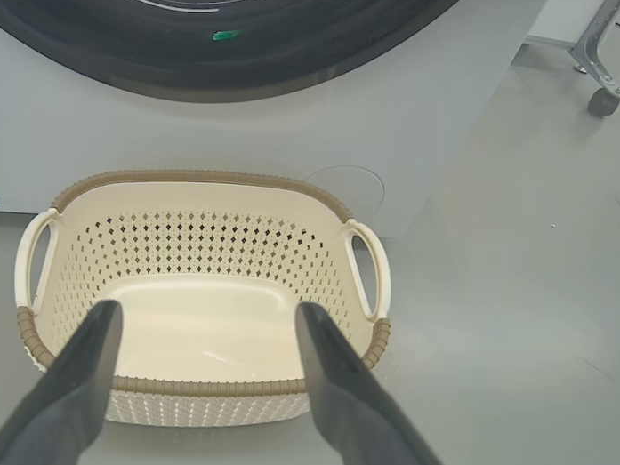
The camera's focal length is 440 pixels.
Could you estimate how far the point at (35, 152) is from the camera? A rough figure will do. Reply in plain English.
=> That's 421 mm.
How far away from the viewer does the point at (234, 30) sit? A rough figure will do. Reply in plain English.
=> Approximately 339 mm.
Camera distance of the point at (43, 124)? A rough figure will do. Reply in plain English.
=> I'd say 400 mm.
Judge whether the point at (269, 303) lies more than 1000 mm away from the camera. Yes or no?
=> No
